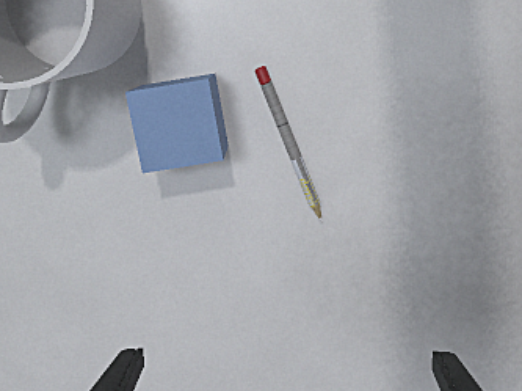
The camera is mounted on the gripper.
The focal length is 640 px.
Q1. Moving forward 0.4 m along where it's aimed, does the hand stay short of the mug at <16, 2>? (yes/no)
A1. No.

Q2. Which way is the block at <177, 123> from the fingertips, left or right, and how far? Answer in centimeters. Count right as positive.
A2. -6.5

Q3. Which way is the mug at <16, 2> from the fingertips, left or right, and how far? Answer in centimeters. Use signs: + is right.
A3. -17.0

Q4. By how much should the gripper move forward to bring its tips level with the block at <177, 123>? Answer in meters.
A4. 0.226

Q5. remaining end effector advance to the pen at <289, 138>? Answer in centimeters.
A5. 26.8

